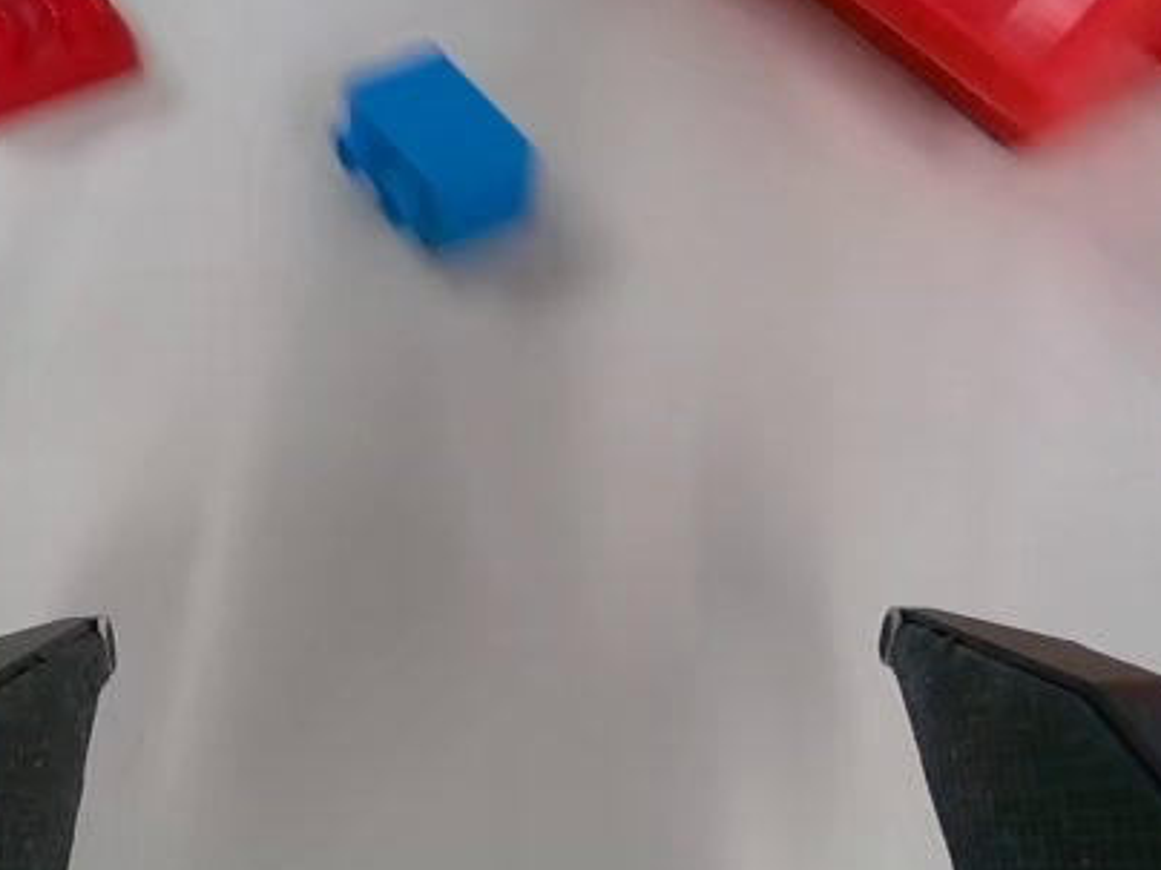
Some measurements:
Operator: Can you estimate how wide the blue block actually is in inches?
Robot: Around 1.4 inches
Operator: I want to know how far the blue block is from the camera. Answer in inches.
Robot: Around 7.5 inches
